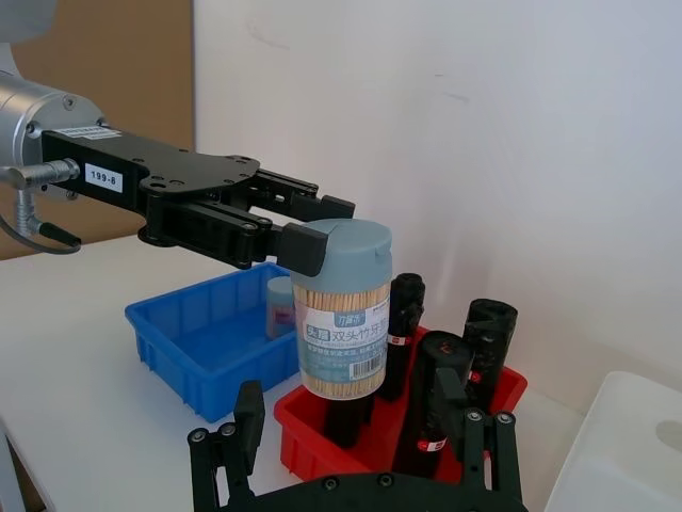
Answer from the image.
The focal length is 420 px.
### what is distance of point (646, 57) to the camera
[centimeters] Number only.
41.3

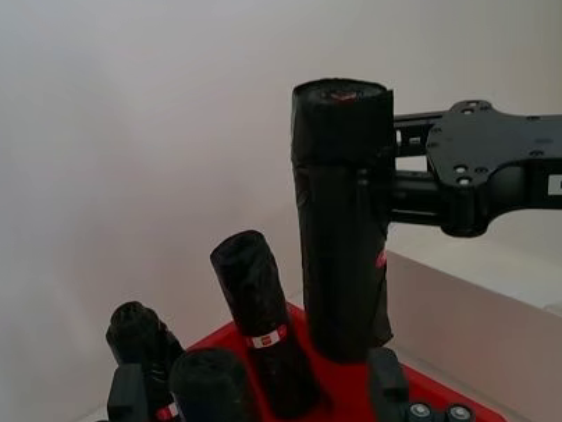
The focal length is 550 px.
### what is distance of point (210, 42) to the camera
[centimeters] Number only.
52.2

